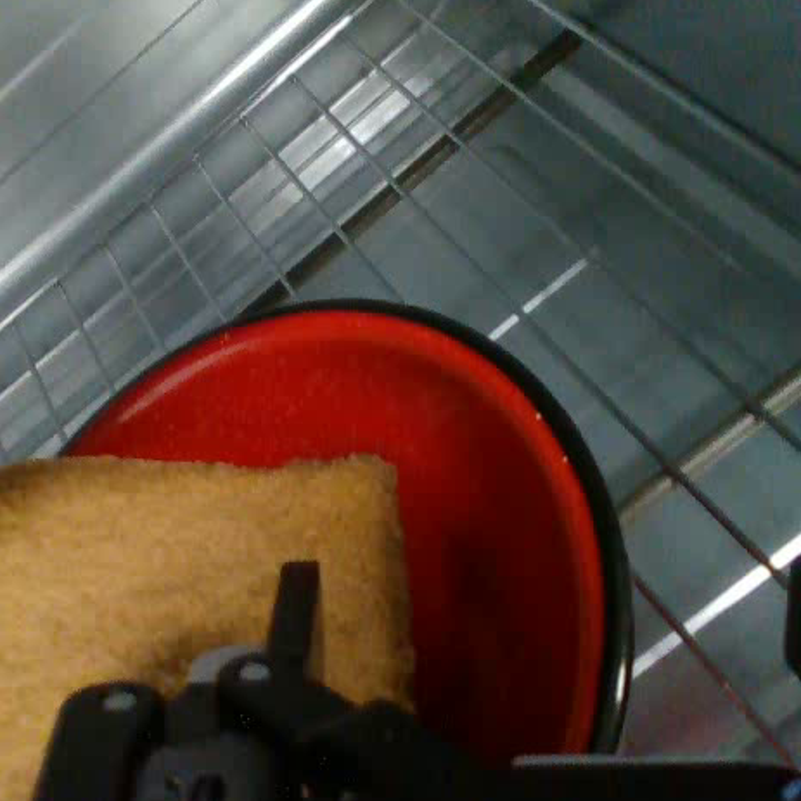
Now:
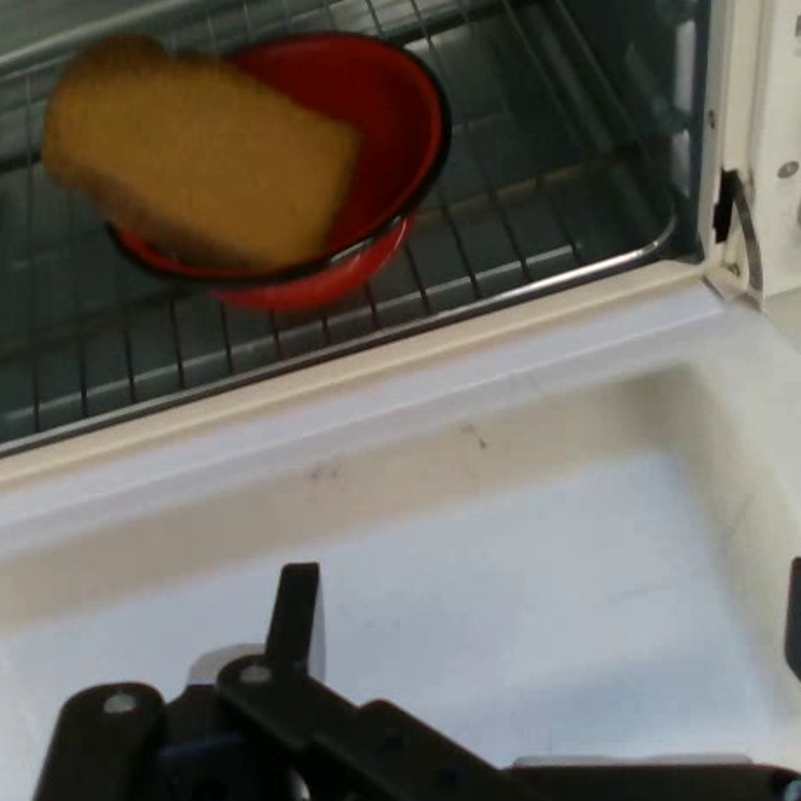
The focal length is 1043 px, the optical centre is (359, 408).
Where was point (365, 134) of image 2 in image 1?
[393, 461]
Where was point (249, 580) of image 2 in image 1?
out of view
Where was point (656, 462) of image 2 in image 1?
out of view
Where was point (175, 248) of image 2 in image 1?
out of view
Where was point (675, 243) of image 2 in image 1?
out of view
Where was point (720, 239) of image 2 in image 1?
out of view
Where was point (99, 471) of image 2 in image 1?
out of view
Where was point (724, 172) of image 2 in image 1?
out of view
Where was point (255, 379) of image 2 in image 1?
out of view
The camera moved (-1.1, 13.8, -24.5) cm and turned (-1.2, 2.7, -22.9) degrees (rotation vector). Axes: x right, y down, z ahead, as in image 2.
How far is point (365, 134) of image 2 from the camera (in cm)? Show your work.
In image 1: (393, 461)
Lens distortion: small
With the camera's turn undone = (393, 461) rotated by (1.2, -2.7, 22.9) degrees = (326, 439)
Disparity in y = 439 − 134 = 305 px
Pixels from centre = 439 − 408 = 31 px
Depth = (focal length × move down − pixels from centre × move ahead) / disparity = (1043 × 13.8 − 31 × (-24.5)) / 305 = (14393.4 − (-759.5)) / 305 = 15152.9 / 305 = 49.7 cm
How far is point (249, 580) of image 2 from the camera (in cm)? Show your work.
In image 1: out of view, so can't triangulate
Depth by eye ≈ 46.3 cm
